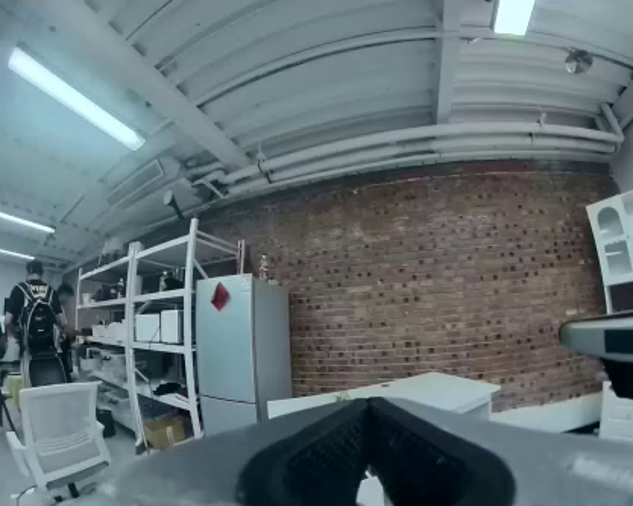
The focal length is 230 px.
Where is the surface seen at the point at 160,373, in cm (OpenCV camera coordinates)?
(-170.2, 119.7, 206.3)

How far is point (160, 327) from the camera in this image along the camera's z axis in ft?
5.519

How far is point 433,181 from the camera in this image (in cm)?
172.4

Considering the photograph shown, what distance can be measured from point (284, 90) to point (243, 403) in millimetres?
2154

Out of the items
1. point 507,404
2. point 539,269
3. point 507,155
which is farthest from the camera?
point 507,155

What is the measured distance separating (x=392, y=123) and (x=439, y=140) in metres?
0.480

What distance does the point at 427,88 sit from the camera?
4.676 ft

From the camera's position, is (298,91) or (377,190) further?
(377,190)

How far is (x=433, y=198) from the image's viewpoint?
1690mm

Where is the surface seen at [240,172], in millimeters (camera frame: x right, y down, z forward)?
(-659, -692, 1952)

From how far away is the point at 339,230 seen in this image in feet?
6.284

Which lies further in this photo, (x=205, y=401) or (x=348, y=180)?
(x=348, y=180)

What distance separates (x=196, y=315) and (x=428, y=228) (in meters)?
1.827

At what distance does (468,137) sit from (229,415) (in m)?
2.585

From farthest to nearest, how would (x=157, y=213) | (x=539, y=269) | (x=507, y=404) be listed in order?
(x=157, y=213) > (x=539, y=269) > (x=507, y=404)

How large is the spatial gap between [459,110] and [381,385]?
2181 millimetres

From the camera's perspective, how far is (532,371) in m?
1.075

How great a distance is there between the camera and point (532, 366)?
42.69 inches

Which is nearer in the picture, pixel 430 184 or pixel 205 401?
pixel 205 401

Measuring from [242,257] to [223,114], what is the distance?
1.230 meters

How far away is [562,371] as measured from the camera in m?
0.965

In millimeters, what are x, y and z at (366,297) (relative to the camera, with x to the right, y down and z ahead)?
(378, 336, 1692)

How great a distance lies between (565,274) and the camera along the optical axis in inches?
44.78
